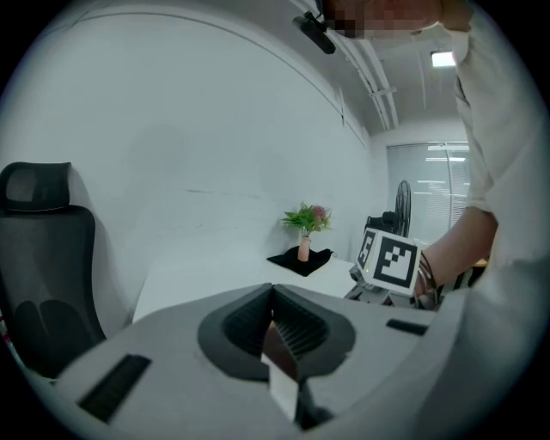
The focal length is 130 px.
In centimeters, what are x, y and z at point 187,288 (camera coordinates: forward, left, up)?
(33.0, 27.0, -21.3)

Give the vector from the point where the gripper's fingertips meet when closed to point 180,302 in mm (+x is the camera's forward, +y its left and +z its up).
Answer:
(154, 260, -165)

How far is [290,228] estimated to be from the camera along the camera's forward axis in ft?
2.50

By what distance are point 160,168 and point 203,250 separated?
0.35 meters

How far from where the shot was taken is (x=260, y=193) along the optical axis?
615 mm

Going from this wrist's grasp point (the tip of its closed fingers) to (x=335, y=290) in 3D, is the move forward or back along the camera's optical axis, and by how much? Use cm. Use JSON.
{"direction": "forward", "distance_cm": 29.3}

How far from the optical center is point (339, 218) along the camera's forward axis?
118.8 cm

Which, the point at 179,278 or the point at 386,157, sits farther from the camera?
the point at 386,157

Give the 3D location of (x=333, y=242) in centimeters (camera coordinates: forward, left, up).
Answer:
(115.6, -54.7, -21.8)

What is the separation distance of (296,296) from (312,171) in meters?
0.90

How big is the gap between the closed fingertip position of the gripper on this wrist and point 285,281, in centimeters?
39.1

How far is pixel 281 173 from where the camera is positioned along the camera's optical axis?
0.68 meters

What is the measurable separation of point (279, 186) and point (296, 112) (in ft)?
1.84

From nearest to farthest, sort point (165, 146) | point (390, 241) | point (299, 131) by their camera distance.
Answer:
point (390, 241)
point (165, 146)
point (299, 131)

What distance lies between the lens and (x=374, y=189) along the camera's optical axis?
2.12m

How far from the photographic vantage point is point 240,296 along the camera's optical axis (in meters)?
0.08

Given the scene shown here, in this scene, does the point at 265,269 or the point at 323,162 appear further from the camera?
the point at 323,162

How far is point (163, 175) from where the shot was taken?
0.36 metres

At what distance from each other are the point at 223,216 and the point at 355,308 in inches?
20.76

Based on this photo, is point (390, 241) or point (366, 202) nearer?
point (390, 241)

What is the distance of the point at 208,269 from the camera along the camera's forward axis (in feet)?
1.55

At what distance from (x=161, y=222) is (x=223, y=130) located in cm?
44.0

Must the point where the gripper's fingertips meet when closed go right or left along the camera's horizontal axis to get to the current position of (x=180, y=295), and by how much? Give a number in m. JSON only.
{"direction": "left", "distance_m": 0.276}

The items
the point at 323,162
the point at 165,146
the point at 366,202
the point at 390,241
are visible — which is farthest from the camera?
the point at 366,202

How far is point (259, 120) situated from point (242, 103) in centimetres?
11.9

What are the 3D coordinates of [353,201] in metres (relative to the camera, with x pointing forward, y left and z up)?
(1.422, -0.949, 0.222)

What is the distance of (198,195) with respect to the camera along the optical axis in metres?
0.45
